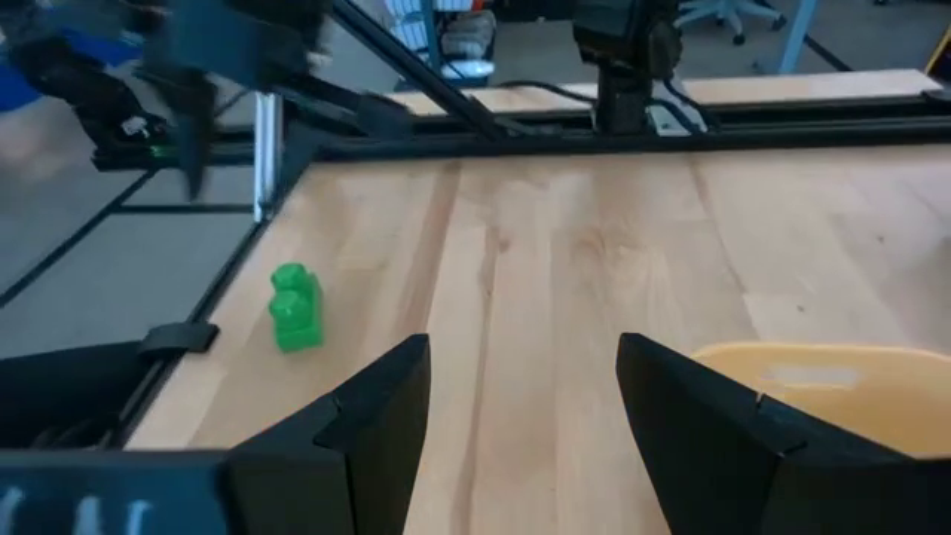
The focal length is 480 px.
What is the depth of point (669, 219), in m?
0.42
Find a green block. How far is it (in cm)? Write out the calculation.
Pixel: (294, 306)
Edge pixels: (294, 263), (297, 349)
Apparent size = √((297 - 294)² + (349 - 263)²) = 86 px
Physical size ≈ 6.3 cm
Depth = focal length × physical size / apparent size = 480 × 6.3 / 86 = 35.2 cm
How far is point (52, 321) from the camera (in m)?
1.53
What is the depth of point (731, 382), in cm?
7.8
